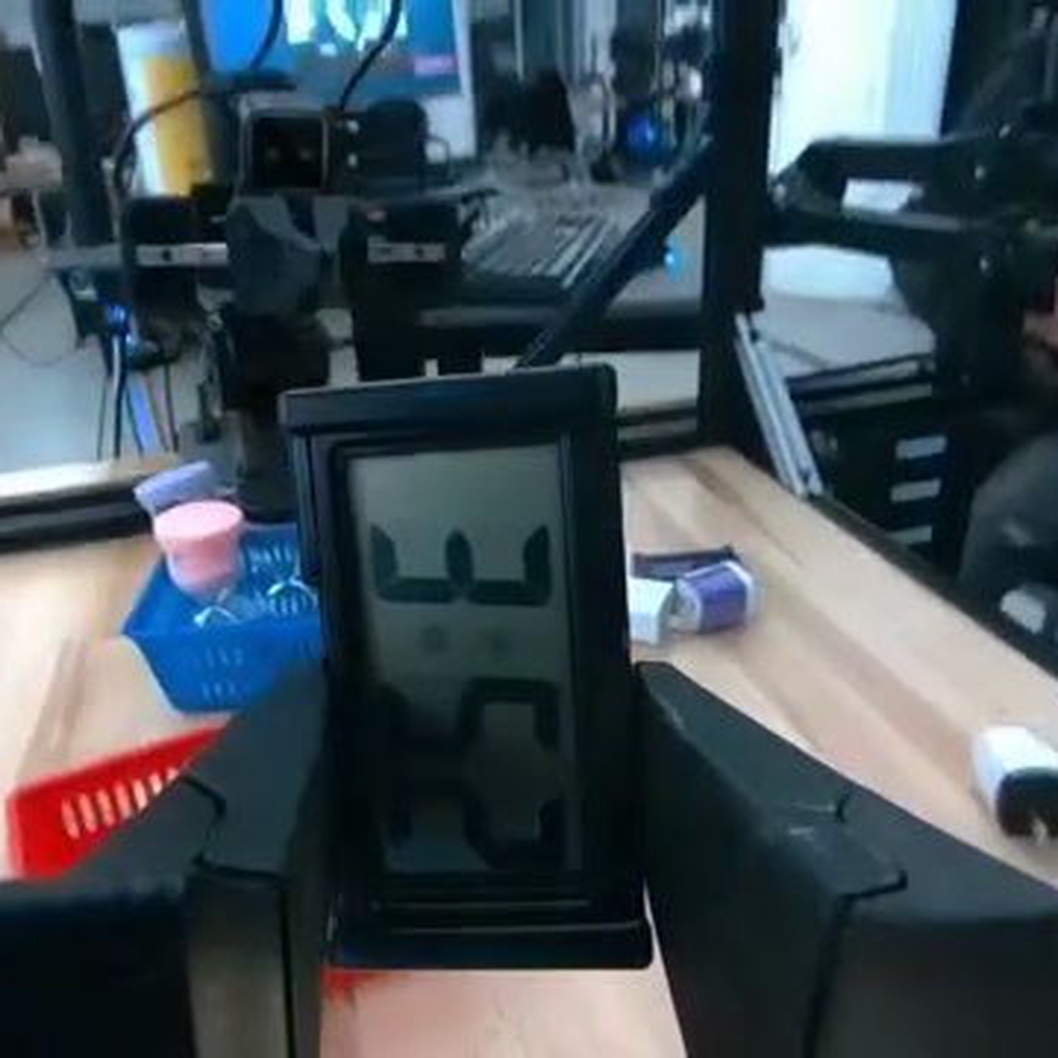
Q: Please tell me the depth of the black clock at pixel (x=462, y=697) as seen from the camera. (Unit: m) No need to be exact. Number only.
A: 0.10
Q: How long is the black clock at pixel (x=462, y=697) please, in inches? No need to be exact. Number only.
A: 2
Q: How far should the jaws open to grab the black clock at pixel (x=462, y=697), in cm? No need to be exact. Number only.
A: 3
